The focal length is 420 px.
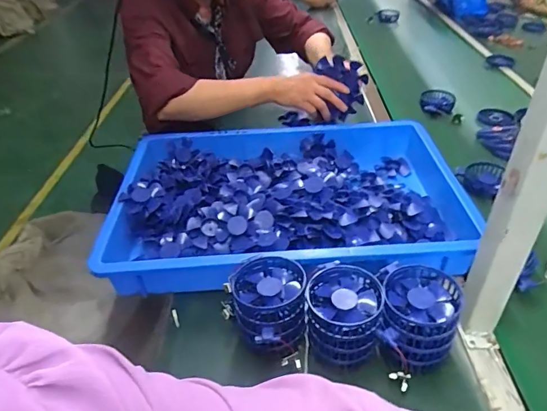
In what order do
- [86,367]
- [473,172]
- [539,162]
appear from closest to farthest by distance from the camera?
[86,367] → [539,162] → [473,172]

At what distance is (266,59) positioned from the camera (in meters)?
1.203

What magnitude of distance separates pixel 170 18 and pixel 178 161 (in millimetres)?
430

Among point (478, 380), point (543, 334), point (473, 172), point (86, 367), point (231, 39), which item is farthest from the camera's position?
point (231, 39)

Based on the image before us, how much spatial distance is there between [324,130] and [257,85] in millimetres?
163

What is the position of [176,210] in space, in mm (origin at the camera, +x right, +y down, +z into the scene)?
(-161, 9, 701)

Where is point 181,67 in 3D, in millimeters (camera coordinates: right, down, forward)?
(-260, -389, 1188)

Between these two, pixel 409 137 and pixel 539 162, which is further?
pixel 409 137

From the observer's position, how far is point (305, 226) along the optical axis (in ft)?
2.034

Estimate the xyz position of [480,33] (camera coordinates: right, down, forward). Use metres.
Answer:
(0.707, -0.589, 1.419)

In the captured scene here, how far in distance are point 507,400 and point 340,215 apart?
0.297 m

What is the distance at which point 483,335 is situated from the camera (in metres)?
0.537

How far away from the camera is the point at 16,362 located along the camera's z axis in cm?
19.8

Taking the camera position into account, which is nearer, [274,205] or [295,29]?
[274,205]

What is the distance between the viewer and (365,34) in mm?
1581

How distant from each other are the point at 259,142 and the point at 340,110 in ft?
0.597

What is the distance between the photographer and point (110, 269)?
575 mm

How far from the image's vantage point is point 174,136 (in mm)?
808

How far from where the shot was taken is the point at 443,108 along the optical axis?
1039mm

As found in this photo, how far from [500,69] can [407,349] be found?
1164mm

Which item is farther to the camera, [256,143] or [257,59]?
[257,59]

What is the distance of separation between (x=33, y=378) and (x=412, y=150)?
29.59 inches

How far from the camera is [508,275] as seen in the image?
0.473 m
